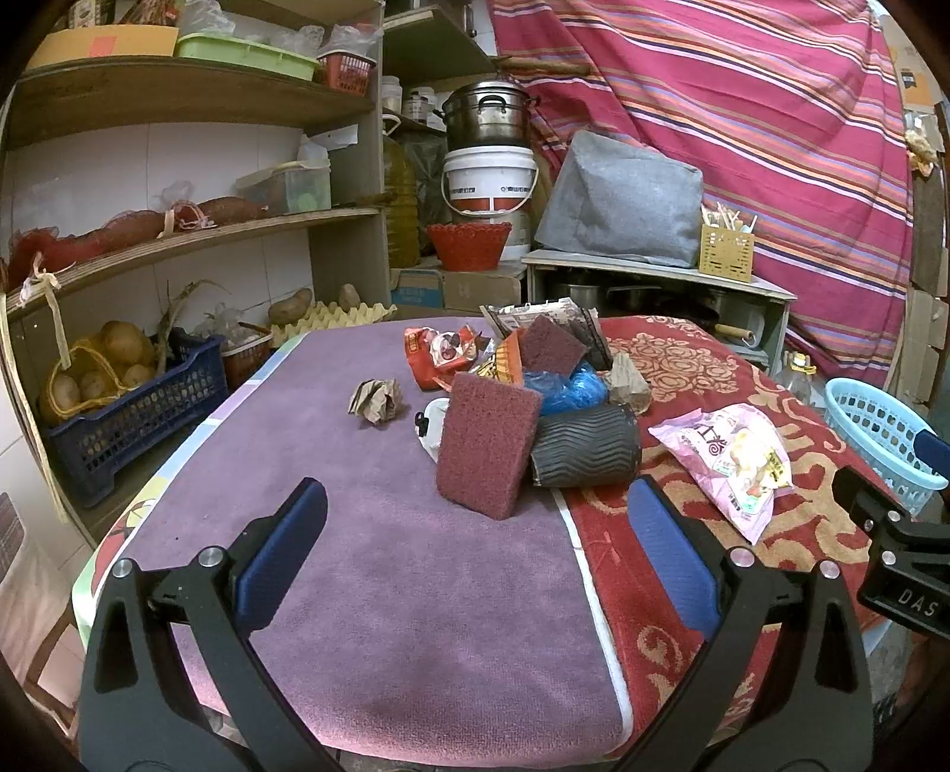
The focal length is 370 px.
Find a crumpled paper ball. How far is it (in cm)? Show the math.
Pixel: (374, 399)
Opposite edges: (367, 421), (385, 379)
Span in the image = √((385 - 367)² + (421 - 379)²) = 46 px
True span ≈ 4.2 cm
Depth = focal length · true span / span in the image = 370 · 4.2 / 46 = 33.8 cm
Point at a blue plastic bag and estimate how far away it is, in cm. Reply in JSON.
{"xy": [567, 388], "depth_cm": 29.1}
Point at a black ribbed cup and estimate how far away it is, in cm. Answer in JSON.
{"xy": [585, 447], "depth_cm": 21.8}
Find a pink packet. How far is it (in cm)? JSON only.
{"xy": [733, 470], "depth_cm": 19.5}
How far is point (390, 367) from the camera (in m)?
0.444
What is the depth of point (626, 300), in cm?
113.1
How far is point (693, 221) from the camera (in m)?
0.786
